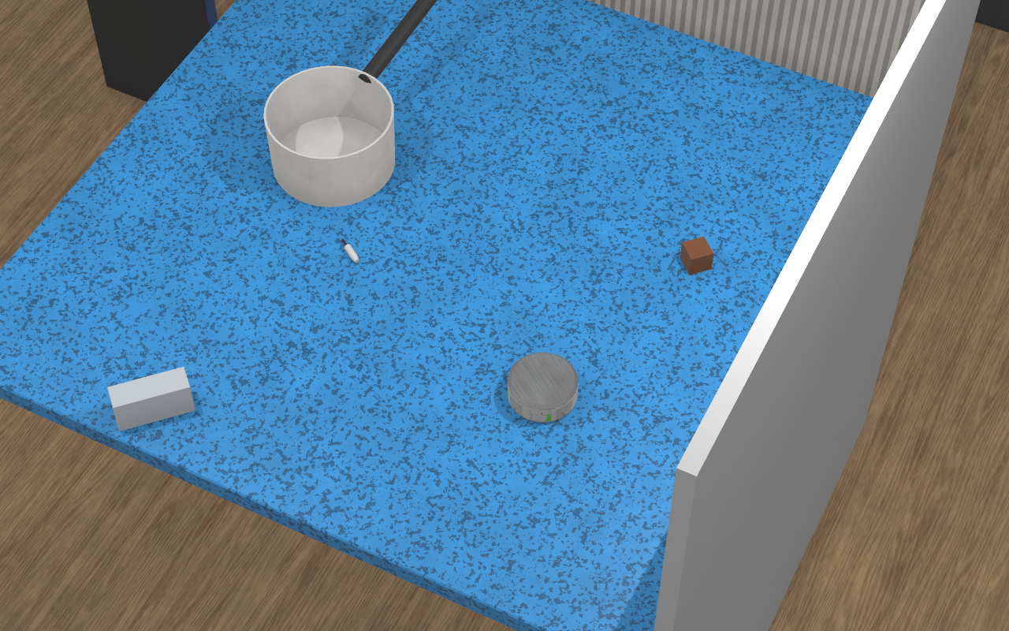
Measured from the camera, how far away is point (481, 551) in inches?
82.85

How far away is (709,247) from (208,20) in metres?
1.662

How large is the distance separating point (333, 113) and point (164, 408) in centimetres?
53.1

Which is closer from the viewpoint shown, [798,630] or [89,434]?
[89,434]

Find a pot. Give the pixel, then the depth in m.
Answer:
(336, 126), 2.514 m

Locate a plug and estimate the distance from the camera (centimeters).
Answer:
(351,252), 236.9 centimeters

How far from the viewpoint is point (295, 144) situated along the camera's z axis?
2493mm

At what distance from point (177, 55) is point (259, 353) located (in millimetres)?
1388

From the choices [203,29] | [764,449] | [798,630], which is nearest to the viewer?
[764,449]

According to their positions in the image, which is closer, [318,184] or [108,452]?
[318,184]

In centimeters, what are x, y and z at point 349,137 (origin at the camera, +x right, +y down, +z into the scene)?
(-21.0, -24.1, 250.1)

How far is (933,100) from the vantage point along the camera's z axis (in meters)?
2.304

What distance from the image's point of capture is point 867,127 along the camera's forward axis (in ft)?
6.336

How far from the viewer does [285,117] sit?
2480 millimetres

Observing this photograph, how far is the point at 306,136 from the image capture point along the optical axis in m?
2.502

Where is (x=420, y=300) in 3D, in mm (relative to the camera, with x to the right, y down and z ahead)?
(-106, -19, 2332)

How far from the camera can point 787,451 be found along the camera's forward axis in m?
2.242

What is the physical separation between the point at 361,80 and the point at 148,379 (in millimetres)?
527

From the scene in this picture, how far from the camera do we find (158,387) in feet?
7.170
